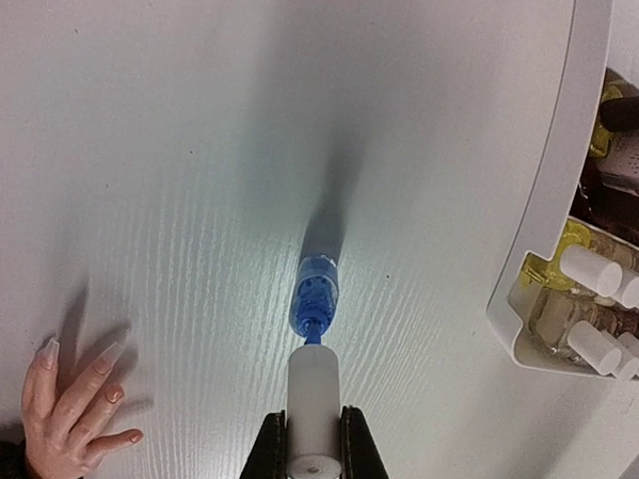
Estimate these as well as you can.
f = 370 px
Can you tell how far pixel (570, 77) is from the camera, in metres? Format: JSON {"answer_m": 0.153}
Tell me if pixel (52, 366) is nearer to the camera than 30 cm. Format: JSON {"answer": true}
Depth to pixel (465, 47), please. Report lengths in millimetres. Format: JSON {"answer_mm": 160}
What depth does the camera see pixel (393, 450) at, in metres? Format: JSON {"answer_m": 0.230}
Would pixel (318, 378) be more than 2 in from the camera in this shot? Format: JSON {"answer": true}
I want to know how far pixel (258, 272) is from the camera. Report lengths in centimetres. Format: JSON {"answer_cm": 19.4}
